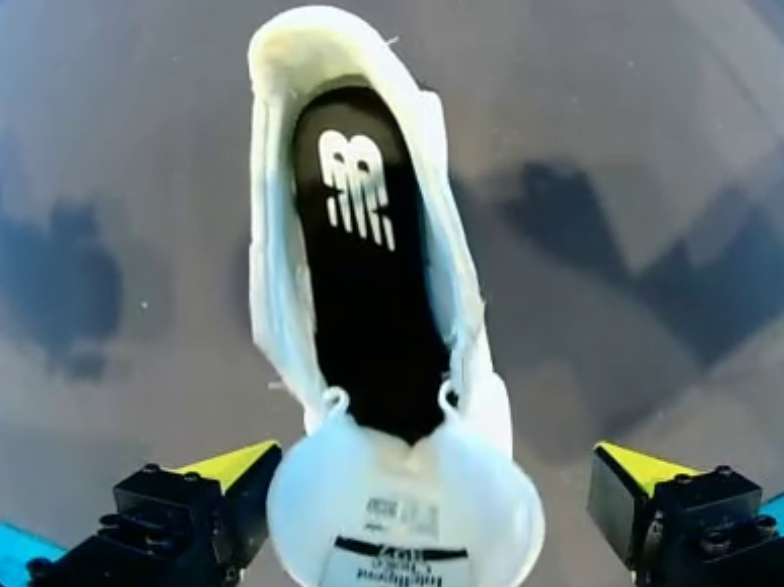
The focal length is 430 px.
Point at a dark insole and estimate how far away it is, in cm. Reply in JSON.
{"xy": [351, 249], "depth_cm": 19.7}
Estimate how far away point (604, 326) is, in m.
0.25
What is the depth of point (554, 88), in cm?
23.2
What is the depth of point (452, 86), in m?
0.23
